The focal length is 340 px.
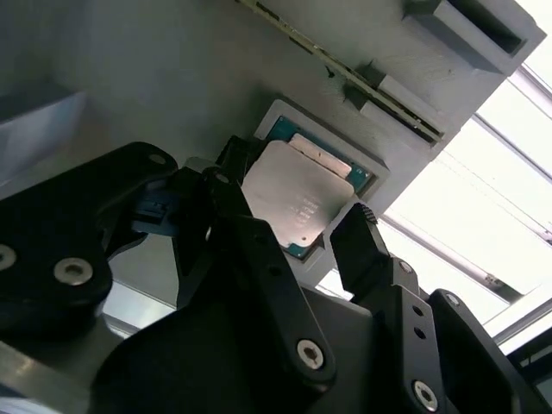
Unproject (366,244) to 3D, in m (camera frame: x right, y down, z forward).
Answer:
(0.035, 0.015, 0.131)

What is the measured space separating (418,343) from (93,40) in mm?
150

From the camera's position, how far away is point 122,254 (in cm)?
18.1

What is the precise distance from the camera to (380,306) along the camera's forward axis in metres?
0.098

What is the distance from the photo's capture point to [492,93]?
137 millimetres

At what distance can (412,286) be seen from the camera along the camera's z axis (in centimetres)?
11.1

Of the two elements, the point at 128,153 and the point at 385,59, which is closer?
the point at 128,153

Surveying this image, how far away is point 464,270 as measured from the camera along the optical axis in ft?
0.630

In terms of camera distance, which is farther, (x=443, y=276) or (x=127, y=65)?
(x=443, y=276)

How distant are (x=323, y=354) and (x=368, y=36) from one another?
0.375ft

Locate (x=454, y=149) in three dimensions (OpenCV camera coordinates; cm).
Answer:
(8.3, -2.5, 15.6)

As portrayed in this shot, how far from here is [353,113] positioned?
0.464 ft

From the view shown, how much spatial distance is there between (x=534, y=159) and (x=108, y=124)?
0.195m

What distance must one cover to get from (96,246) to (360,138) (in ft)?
0.368

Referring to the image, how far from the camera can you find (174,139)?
0.489 feet

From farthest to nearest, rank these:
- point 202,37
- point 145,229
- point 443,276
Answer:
1. point 443,276
2. point 202,37
3. point 145,229

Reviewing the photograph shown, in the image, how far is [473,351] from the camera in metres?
0.094

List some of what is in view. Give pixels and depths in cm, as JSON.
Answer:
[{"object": "grey moulded holder plate", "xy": [156, 78], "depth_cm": 13.7}]
